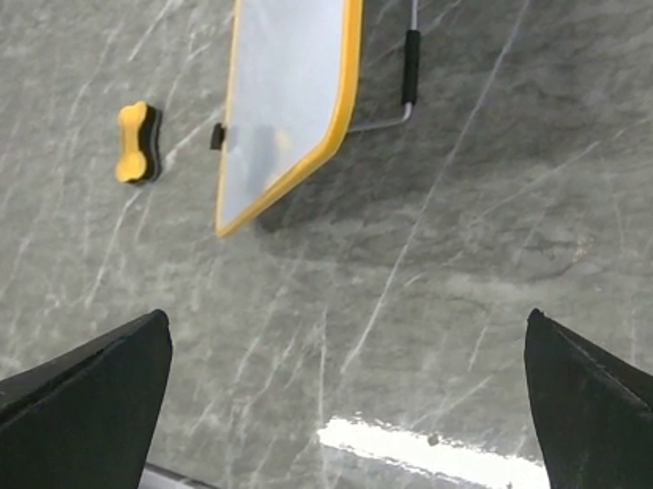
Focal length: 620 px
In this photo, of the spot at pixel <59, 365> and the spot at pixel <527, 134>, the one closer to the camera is the spot at pixel <59, 365>.
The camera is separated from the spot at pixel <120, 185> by 60.2 cm.
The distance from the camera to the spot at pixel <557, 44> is 38.4 cm.
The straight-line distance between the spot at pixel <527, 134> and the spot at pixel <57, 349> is 48.6 cm.
